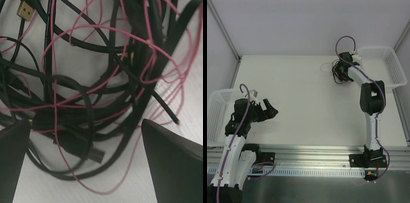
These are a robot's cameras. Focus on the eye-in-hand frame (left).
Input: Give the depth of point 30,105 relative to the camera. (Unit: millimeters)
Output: 194 mm
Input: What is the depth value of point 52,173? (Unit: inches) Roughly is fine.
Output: 8 in
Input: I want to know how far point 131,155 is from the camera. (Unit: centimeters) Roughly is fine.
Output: 22 cm
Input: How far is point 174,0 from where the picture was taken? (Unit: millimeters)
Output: 188 mm
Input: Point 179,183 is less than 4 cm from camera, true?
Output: no
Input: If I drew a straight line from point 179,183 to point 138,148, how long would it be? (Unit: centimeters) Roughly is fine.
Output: 13 cm
